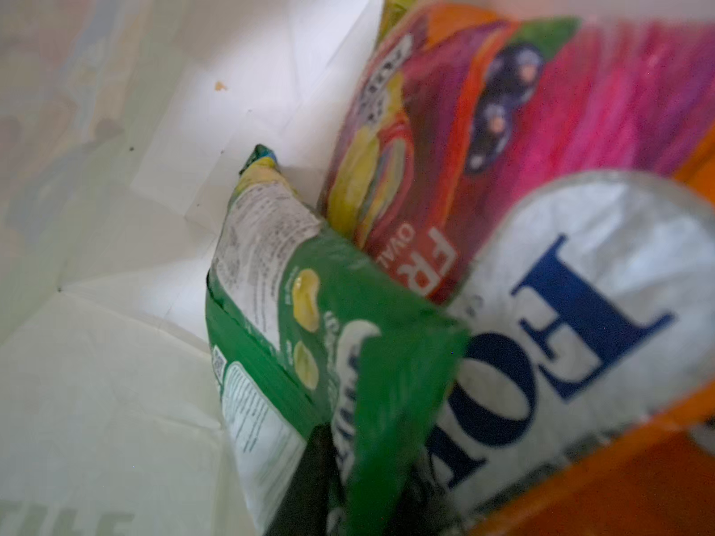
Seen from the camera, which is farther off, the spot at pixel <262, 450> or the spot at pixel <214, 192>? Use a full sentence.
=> Given the spot at pixel <262, 450> and the spot at pixel <214, 192>, the farther one from the lens is the spot at pixel <214, 192>.
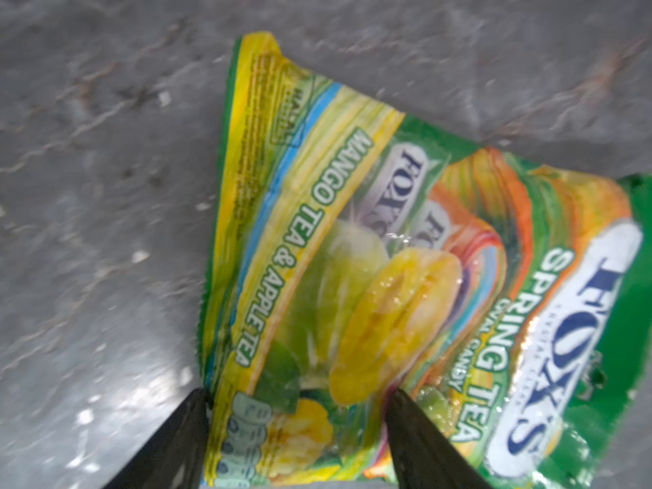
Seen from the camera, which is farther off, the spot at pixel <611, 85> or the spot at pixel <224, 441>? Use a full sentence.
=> Given the spot at pixel <611, 85> and the spot at pixel <224, 441>, the farther one from the lens is the spot at pixel <611, 85>.
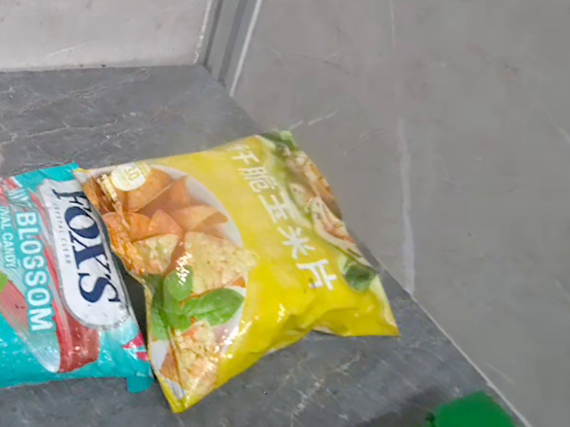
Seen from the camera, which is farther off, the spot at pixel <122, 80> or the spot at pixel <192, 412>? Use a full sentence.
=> Given the spot at pixel <122, 80> and the spot at pixel <192, 412>, the farther one from the lens is the spot at pixel <122, 80>.
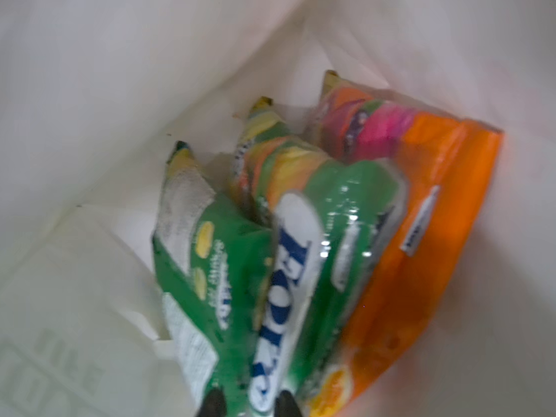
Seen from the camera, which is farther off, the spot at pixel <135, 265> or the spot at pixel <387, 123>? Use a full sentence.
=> Given the spot at pixel <135, 265> and the spot at pixel <387, 123>, the farther one from the lens is the spot at pixel <135, 265>.
